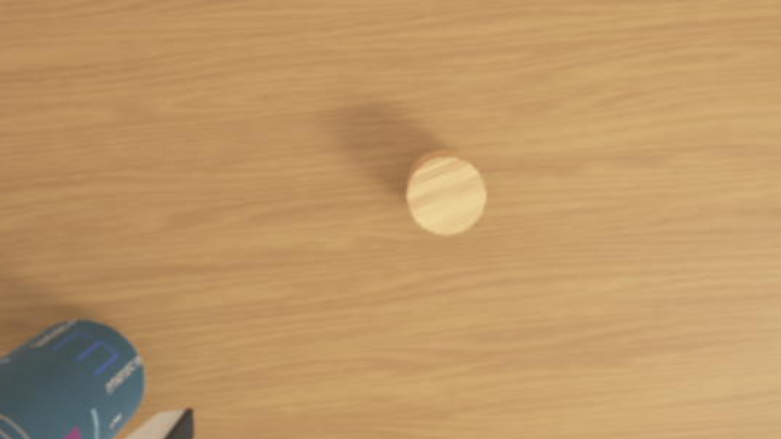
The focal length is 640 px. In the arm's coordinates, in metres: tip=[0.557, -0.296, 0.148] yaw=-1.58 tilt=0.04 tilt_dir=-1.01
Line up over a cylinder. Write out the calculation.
Cylinder: at (445, 192)
Spot straight below the gripper: (445, 222)
Gap right in the picture ≈ 0.001 m
Gap up in the picture ≈ 0.014 m
Picture right, in the arm's axes = (cos(yaw), sin(yaw)) = (cos(-1.58), sin(-1.58)) = (-0.009, -1.000)
Picture up, in the arm's axes = (-sin(yaw), cos(yaw)) = (1.000, -0.009)
Move = gap right × picture right + gap up × picture up = 0.001 × (-0.009, -1.000) + 0.014 × (1.000, -0.009) = (0.014, -0.001) m
Target = tip + move = (0.557, -0.296) + (0.014, -0.001) = (0.571, -0.297) m
Length of the move = √(0.014² + (-0.001)²) = 0.014 m
Lined up before the move (within 0.02 m)? 0.014 < 0.02, so yes
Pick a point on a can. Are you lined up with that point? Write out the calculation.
Can: at (48, 412)
Spot straight below the gripper: (445, 222)
Gap right in the picture ≈ -0.165 m
Gap up in the picture ≈ -0.071 m
Picture right, in the arm's axes = (cos(yaw), sin(yaw)) = (cos(-1.58), sin(-1.58)) = (-0.009, -1.000)
Picture up, in the arm's axes = (-sin(yaw), cos(yaw)) = (1.000, -0.009)
Move = gap right × picture right + gap up × picture up = -0.165 × (-0.009, -1.000) + (-0.071) × (1.000, -0.009) = (-0.070, 0.166) m
Target = tip + move = (0.557, -0.296) + (-0.070, 0.166) = (0.487, -0.130) m
Length of the move = √((-0.070)² + 0.166²) = 0.180 m
Lined up (within 0.02 m)? 0.180 ≥ 0.02, so no
